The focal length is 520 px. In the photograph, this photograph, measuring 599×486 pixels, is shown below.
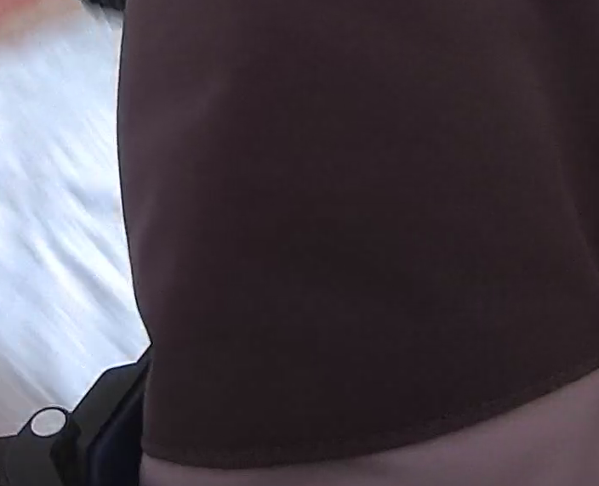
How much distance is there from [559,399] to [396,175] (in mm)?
49

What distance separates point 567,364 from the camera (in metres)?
0.082

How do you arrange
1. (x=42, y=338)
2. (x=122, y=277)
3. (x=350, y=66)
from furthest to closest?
1. (x=122, y=277)
2. (x=42, y=338)
3. (x=350, y=66)

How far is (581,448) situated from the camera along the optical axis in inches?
3.19

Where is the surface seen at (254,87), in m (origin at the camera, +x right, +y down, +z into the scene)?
(-0.007, -0.023, 0.077)

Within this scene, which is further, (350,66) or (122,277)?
(122,277)

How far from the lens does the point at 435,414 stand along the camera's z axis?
0.077m

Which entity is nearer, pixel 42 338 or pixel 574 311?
pixel 574 311

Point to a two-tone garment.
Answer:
(470, 121)

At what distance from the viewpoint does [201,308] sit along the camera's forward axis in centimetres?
8.1

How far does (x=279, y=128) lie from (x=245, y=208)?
1.3 cm

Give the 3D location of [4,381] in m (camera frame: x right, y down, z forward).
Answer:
(-0.155, 0.075, 0.234)

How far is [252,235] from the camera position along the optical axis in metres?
0.078

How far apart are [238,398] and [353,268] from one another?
0.027 m

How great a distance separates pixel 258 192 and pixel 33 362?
0.785 feet

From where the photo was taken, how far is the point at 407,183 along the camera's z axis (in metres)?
0.077

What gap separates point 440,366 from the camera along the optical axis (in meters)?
0.077

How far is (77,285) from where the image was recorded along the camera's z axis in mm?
309
